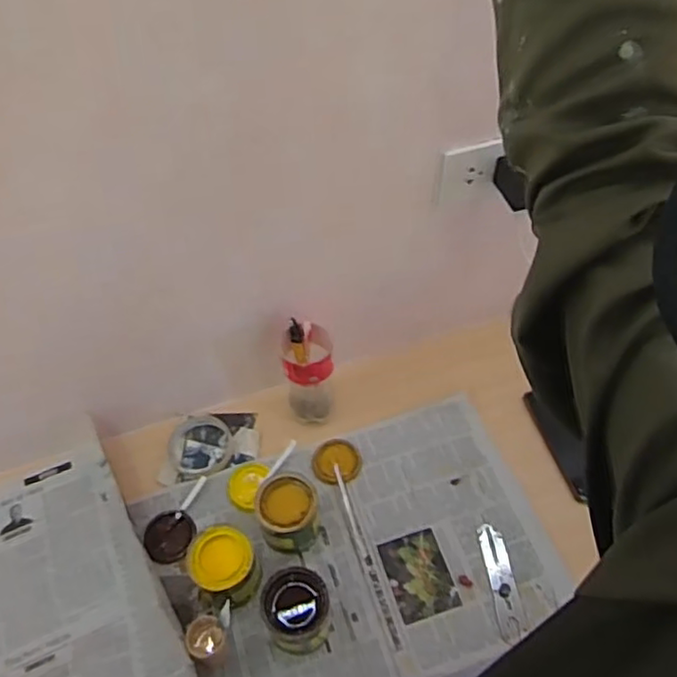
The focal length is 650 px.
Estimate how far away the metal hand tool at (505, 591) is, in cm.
76.8
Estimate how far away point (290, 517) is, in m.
0.740
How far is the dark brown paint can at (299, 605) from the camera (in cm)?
71.5
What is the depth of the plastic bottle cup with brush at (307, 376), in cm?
84.6
